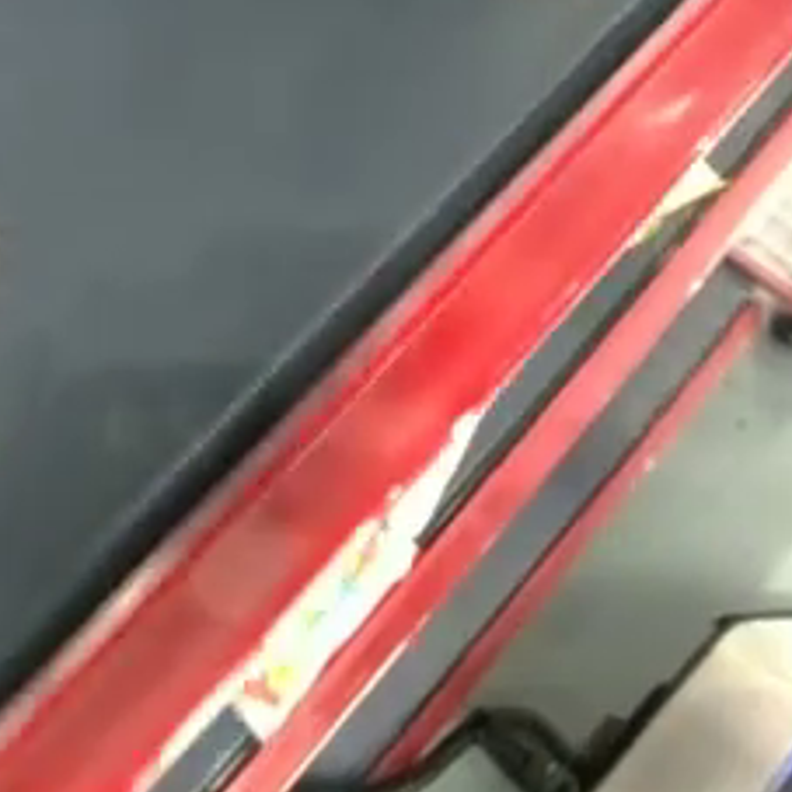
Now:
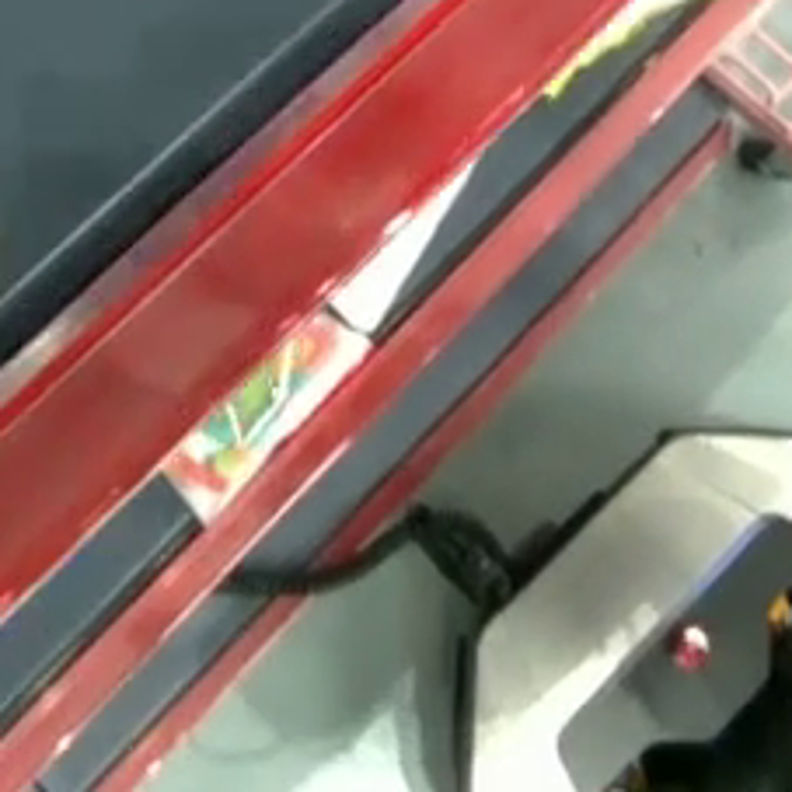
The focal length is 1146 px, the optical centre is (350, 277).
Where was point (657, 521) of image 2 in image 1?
[725, 713]
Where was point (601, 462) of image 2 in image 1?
[662, 652]
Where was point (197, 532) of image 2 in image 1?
[255, 749]
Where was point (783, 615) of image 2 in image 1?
out of view
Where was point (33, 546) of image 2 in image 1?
[114, 781]
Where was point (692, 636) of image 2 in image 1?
out of view
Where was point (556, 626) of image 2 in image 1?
out of view
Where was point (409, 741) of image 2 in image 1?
out of view
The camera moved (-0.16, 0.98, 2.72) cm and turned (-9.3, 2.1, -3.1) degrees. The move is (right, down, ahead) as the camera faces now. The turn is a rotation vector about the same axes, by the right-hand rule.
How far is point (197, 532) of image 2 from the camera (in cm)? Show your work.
Same point in image 1: (255, 749)
Lens distortion: small
Without the rotation = (255, 749) rotated by (9.3, -2.1, 3.1) degrees = (199, 538)
Parallax in y = 538 − 532 = 6 px, too small to triangulate
Depth by eye ≈ 57.2 cm
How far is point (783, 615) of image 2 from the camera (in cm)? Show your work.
Same point in image 1: out of view, so can't triangulate
Depth by eye ≈ 92.7 cm
